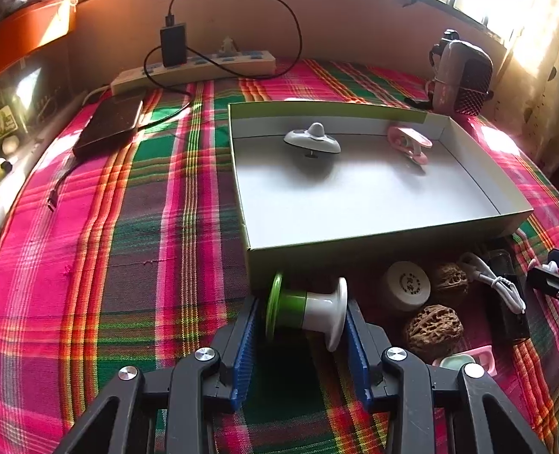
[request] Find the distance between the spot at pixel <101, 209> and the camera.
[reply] 16.6 centimeters.
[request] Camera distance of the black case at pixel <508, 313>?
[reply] 10.7 centimeters.
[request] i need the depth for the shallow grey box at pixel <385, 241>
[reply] 12.2 centimeters.
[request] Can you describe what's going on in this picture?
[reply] A two-fingered gripper is around a green and white spool-like object in front of an open box on a table with a colourful plaid cloth. The box holds a white knob-like item and a small pink item, and more small objects, including brown textured balls, lie to the right of the gripper. Towards the back are a power strip with a black plug and cable, a dark flat device, and a grey and black object near a curtain.
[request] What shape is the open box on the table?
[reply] The open box is rectangular, with low sides.
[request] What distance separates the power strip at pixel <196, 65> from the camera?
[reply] 31.7 centimeters.
